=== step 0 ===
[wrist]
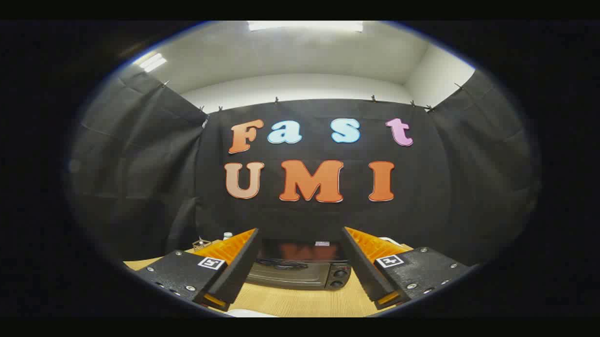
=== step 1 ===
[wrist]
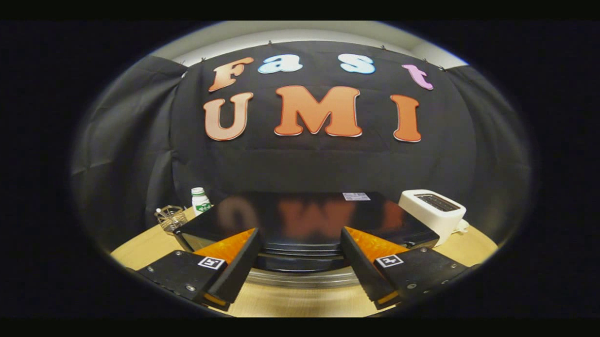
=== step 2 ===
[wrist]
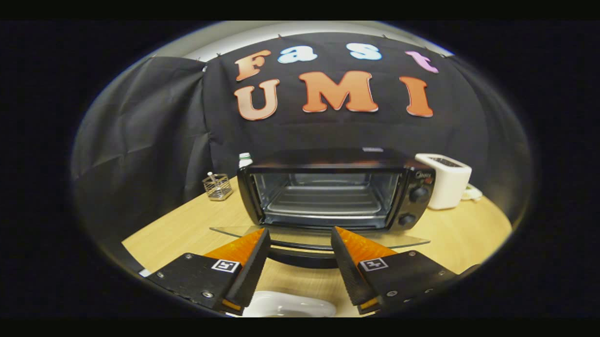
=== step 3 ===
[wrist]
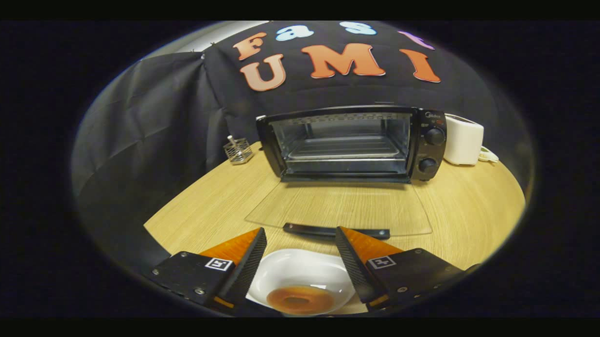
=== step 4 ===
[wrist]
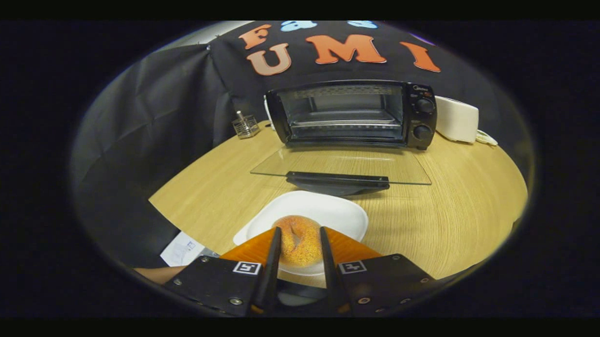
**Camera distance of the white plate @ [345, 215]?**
190 millimeters.

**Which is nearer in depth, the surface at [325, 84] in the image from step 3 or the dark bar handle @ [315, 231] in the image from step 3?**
The dark bar handle @ [315, 231] in the image from step 3.

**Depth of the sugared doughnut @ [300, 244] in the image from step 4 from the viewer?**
116 millimeters.

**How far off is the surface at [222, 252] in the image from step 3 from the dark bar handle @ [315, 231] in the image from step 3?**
125 millimeters.

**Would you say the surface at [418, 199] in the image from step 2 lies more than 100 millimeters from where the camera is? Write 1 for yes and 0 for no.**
1

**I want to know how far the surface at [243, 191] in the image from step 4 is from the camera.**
301 millimeters.

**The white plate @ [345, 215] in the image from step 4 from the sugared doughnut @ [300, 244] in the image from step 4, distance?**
94 millimeters.

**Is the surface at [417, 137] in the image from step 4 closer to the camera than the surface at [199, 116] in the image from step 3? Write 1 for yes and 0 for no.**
1

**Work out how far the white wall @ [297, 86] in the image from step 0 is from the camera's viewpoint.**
1729 millimeters.

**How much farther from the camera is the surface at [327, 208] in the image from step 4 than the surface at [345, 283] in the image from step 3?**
80 millimeters.

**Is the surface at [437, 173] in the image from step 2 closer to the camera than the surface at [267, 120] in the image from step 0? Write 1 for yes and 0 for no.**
1

